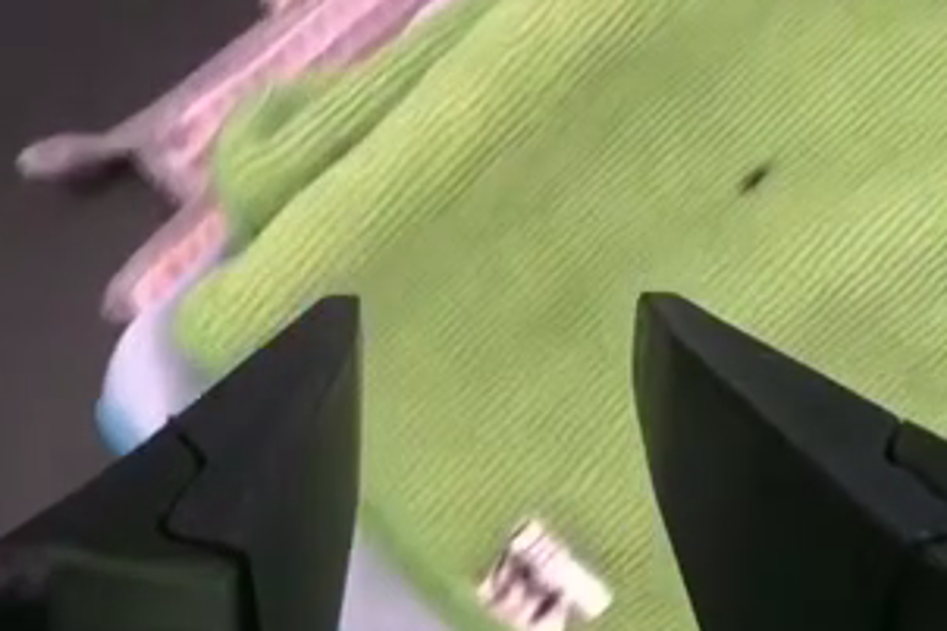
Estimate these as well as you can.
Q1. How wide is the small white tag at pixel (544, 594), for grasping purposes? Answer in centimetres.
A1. 1.7

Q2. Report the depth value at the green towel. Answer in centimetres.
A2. 21.8

